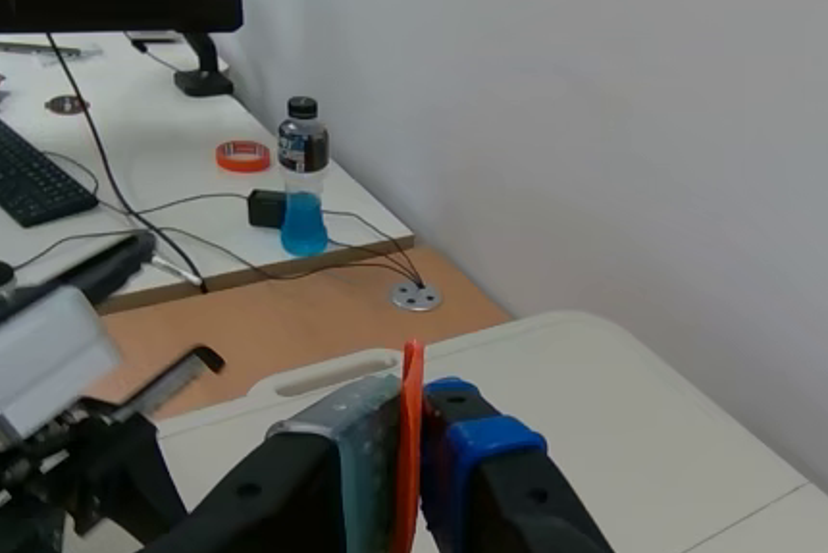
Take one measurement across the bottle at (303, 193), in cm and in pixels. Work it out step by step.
True size ~ 22.4 cm
Edges: (303, 97), (303, 255)
Size in pixels = 255 - 97 = 158 px
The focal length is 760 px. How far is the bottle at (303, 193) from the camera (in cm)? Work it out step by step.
Distance from the camera = focal length * true size / size in pixels = 760 * 22.4 / 158 = 107.7 cm
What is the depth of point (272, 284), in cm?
106.6
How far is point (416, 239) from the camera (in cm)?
121.0
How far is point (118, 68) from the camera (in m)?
1.561
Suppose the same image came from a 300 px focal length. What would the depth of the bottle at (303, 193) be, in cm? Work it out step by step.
Distance from the camera = focal length * true size / size in pixels = 300 * 22.4 / 158 = 42.5 cm
